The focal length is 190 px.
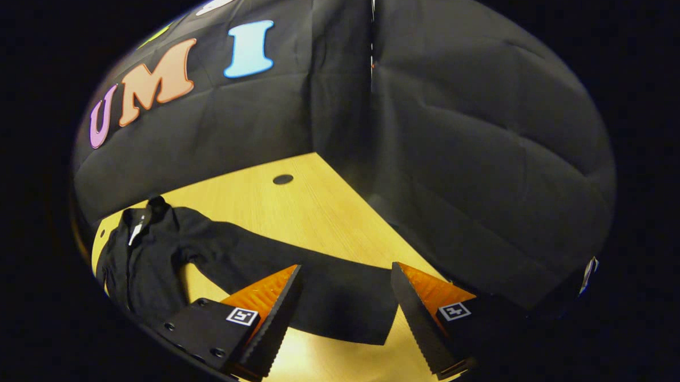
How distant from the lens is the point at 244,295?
87 mm

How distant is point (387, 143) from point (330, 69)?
1.255 ft

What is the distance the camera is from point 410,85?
0.54 meters

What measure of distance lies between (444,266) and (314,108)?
2.659 feet

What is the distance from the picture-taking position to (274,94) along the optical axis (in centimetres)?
46.1

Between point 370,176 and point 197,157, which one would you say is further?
point 370,176

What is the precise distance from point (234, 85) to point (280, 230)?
1.589ft

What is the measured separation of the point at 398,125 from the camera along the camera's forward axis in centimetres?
64.1

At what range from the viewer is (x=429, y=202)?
630 millimetres

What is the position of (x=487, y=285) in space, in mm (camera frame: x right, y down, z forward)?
(562, 388, 449)

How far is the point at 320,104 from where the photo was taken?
52.4 centimetres

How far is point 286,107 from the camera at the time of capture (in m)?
0.49

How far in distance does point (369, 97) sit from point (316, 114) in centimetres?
27.3

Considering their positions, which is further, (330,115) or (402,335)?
(330,115)

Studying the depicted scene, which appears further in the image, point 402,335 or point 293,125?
point 293,125

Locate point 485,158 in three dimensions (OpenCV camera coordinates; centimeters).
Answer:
(42.4, -11.9, 42.6)

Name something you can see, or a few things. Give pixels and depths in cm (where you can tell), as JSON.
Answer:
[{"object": "booth wall", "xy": [481, 153], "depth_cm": 43.2}, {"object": "tabletop", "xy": [299, 210]}, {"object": "garment", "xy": [150, 255]}]

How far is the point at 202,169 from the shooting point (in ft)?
1.58
